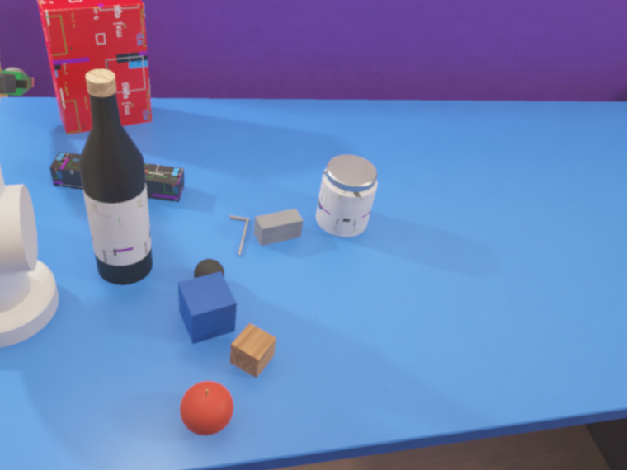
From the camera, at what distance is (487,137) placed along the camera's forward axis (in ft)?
4.051

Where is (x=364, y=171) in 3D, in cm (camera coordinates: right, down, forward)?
(7.8, -9.8, 90.7)

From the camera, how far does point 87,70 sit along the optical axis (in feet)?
3.267

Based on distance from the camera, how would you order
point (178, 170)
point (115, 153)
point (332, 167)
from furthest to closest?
point (178, 170) > point (332, 167) > point (115, 153)

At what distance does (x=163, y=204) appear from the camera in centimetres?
95.7

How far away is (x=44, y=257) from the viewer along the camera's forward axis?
84.4 cm

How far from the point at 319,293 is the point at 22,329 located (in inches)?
15.37

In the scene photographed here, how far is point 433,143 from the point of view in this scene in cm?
119.2

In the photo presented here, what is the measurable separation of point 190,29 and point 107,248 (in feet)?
1.954

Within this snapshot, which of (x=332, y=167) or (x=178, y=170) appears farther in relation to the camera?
(x=178, y=170)

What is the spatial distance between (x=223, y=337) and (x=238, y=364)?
51 millimetres

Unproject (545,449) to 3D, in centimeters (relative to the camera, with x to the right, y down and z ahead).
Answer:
(69.5, 64.3, 175.5)

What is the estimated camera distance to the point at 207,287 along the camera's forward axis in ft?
2.511

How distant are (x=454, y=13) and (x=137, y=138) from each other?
28.54 inches

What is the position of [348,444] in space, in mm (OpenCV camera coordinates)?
(41, 247, 695)

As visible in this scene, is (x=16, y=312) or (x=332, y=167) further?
(x=332, y=167)

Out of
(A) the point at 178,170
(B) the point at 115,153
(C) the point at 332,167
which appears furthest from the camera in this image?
(A) the point at 178,170

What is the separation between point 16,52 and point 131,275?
62.0 centimetres

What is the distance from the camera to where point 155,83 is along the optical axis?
125.4cm

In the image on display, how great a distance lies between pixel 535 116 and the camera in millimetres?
1325

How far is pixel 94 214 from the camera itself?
2.435 ft

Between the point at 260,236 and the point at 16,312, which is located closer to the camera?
the point at 16,312

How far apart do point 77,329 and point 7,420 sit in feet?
0.452
